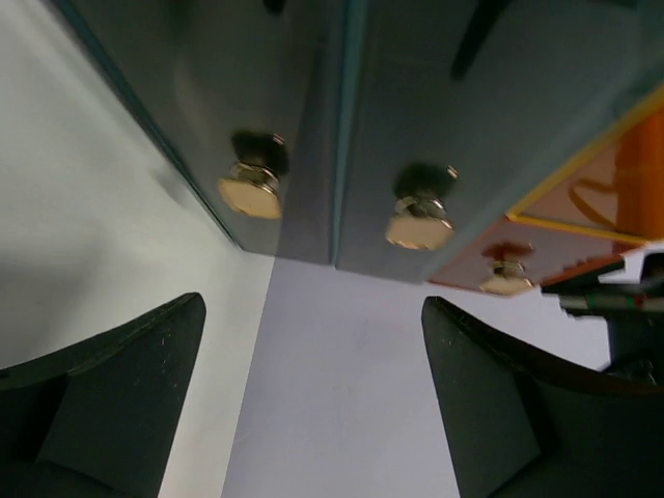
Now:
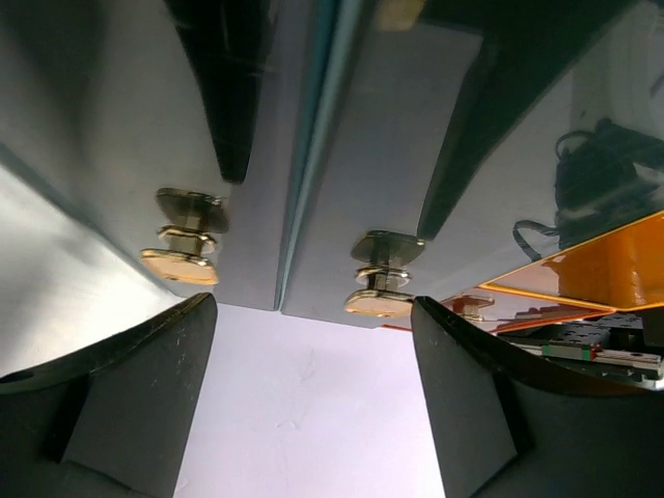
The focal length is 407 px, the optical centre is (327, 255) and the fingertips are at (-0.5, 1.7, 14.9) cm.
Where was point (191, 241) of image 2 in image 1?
[258, 173]
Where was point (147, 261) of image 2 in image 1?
[224, 189]
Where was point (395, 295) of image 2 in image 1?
[434, 217]
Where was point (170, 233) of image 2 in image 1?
[240, 167]
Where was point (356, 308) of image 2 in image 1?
[397, 239]
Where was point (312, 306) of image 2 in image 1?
[363, 259]
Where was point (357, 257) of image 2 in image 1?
[397, 193]
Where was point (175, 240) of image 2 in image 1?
[245, 172]
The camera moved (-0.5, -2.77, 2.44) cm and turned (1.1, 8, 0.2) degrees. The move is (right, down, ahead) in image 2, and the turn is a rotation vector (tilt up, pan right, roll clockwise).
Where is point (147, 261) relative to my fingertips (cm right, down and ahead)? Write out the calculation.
Same point in image 1: (224, 189)
Lens distortion: small
Without the rotation = (224, 189) rotated by (-1.1, -8, -0.2) degrees = (161, 195)
Disparity in y = 195 - 261 = -66 px
Pixels from centre = 195 - 255 = -60 px
Depth = (focal length * move down - pixels from centre * move ahead) / disparity = (407 * (-2.77) - (-60) * 2.44) / (-66) = (-1127.39 - (-146.4)) / (-66) = -980.99 / (-66) = 14.9 cm
Right of the camera = (x - centre x) * depth / focal length = (147 - 327) * 14.9 / 407 = -6.6 cm
Down from the camera = (y - centre y) * depth / focal length = (261 - 255) * 14.9 / 407 = 0.2 cm
Offset = (right, down, depth) - fingertips = (-6.6, 0.2, 14.9) - (-0.5, 1.7, 14.9) = (-6.1, -1.5, 0.0) cm
Would closing now pinch that exact spot? no
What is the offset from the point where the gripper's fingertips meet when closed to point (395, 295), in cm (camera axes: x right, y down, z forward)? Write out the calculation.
Same point in image 1: (434, 217)
Lens distortion: small
Without the rotation = (434, 217) rotated by (-1.1, -8, -0.2) degrees = (375, 226)
Disparity in y = 226 - 295 = -69 px
Pixels from centre = 226 - 255 = -29 px
Depth = (focal length * move down - pixels from centre * move ahead) / disparity = (407 * (-2.77) - (-29) * 2.44) / (-69) = (-1127.39 - (-70.76)) / (-69) = -1056.63 / (-69) = 15.3 cm
Right of the camera = (x - centre x) * depth / focal length = (395 - 327) * 15.3 / 407 = 2.6 cm
Down from the camera = (y - centre y) * depth / focal length = (295 - 255) * 15.3 / 407 = 1.5 cm
Offset = (right, down, depth) - fingertips = (2.6, 1.5, 15.3) - (-0.5, 1.7, 14.9) = (3.1, -0.2, 0.4) cm
Would closing now pinch that exact spot? maybe
